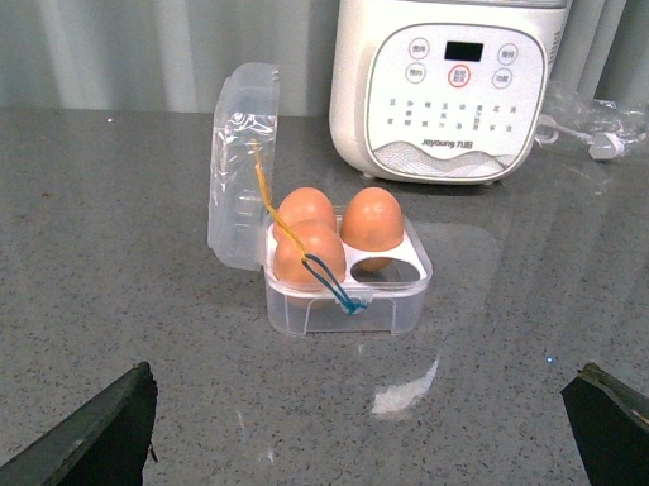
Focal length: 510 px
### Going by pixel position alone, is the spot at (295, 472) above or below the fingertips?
Below.

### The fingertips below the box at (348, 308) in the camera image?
Yes.

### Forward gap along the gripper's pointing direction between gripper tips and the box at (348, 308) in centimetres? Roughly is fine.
15 cm.

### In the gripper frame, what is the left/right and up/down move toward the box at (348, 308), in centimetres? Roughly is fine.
Right 1 cm; down 8 cm.

